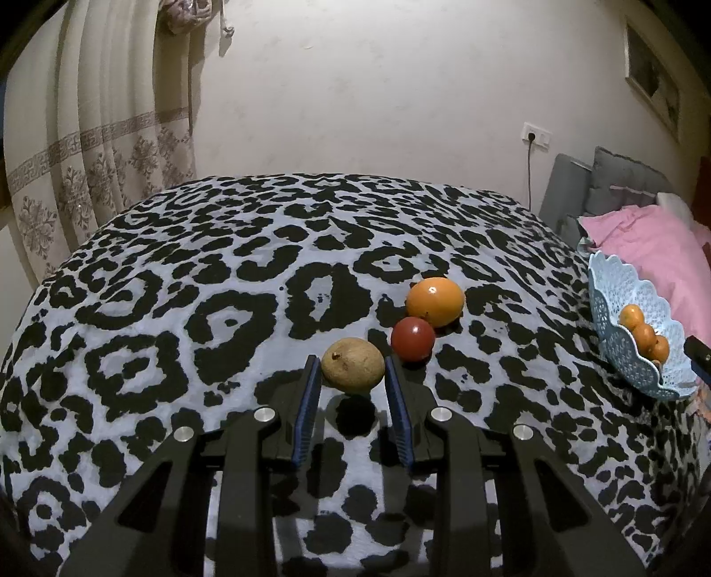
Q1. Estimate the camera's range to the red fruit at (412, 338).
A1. 16.7 centimetres.

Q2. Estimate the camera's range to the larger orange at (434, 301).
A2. 18.4 centimetres.

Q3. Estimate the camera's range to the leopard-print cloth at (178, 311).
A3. 18.2 centimetres.

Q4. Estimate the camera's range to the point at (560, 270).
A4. 28.6 centimetres.

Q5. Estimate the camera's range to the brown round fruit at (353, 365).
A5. 11.3 centimetres.

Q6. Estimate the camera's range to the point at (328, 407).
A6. 14.8 centimetres.

